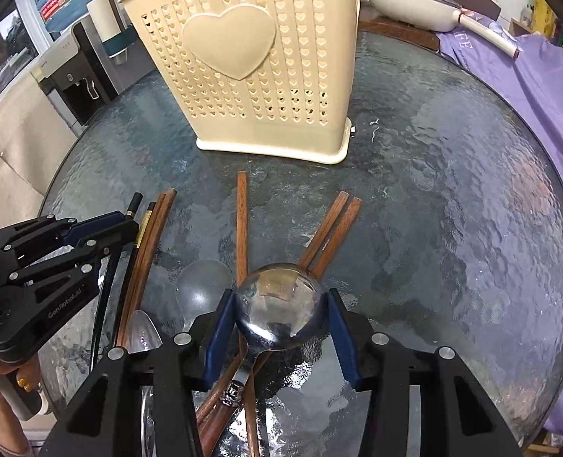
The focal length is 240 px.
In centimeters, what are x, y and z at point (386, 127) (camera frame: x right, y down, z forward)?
(9.6, -9.4, 18.8)

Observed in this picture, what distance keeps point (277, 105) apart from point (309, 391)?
172mm

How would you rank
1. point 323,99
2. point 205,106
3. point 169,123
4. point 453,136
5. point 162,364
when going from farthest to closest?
point 169,123 > point 453,136 > point 205,106 > point 323,99 > point 162,364

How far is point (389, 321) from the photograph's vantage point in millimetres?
118

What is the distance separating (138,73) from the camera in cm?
59.9

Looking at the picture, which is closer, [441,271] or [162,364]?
[162,364]

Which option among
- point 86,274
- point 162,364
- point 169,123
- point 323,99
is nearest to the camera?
point 162,364

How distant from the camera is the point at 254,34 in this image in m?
0.090

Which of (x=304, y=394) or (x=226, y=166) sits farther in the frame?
(x=226, y=166)

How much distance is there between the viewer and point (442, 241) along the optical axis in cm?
13.4

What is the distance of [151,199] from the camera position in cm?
18.1

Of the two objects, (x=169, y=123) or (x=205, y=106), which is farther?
(x=169, y=123)

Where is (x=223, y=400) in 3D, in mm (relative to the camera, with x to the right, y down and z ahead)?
(-29, 87, 94)

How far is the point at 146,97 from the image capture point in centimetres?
29.0

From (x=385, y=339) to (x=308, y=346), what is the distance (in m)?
0.056

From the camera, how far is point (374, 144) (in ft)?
0.586

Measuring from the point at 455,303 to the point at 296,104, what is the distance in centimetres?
16.2

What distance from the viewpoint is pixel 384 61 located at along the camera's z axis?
25.9 centimetres

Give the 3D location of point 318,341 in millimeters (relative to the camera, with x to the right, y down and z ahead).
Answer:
(21, 62, 119)

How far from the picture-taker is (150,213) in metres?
0.166

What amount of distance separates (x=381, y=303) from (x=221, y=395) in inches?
4.15

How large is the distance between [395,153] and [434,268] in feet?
0.325

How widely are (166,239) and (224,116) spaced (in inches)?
4.00
